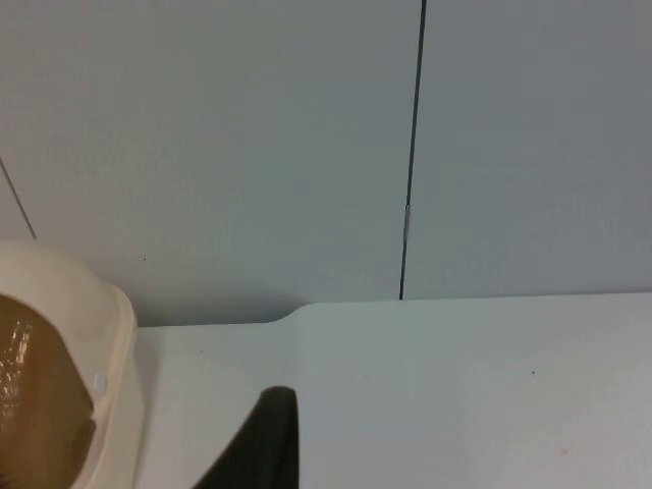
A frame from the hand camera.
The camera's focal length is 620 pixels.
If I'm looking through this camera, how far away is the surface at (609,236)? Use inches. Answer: ~27.7 inches
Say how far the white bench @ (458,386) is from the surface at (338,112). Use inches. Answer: ~12.4 inches
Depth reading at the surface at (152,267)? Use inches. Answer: ~28.2 inches
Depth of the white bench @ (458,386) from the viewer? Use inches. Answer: ~26.2 inches
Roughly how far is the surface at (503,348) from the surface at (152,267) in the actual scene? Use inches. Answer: ~16.2 inches
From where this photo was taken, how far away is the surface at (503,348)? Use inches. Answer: ~27.8 inches
